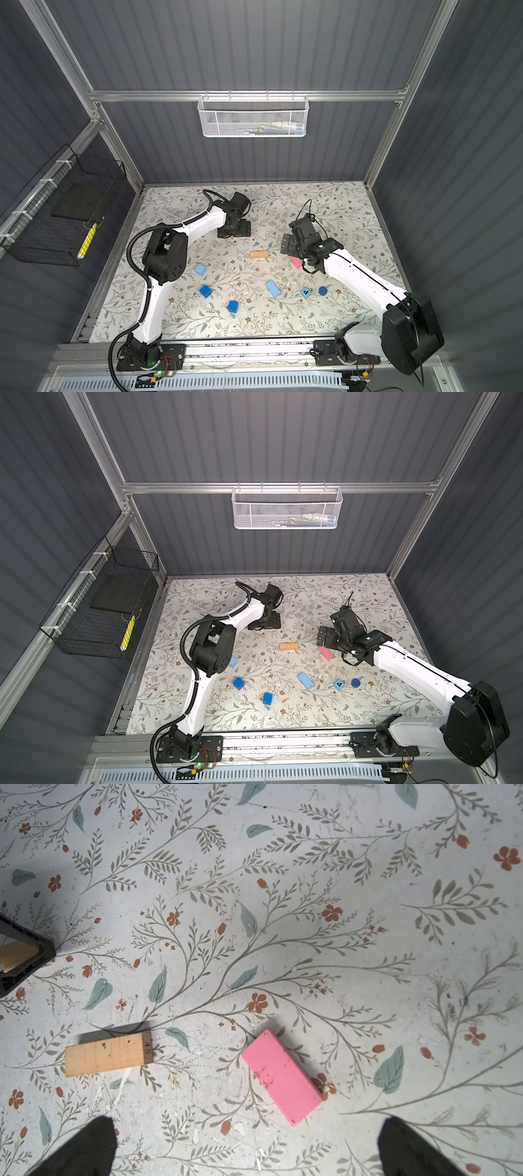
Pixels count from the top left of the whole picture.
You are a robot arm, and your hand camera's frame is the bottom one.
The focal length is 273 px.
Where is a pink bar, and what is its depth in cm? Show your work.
Location: (280, 1076)
Opposite edges: (266, 1089), (297, 1064)
Size in pixels = √((297 - 266)² + (1089 - 1064)²) = 40 px
Physical size ≈ 2.9 cm
Depth = focal length · physical size / size in pixels = 273 · 2.9 / 40 = 19.8 cm
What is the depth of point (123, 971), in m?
0.25
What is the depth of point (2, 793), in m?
0.32
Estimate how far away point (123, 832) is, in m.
0.27
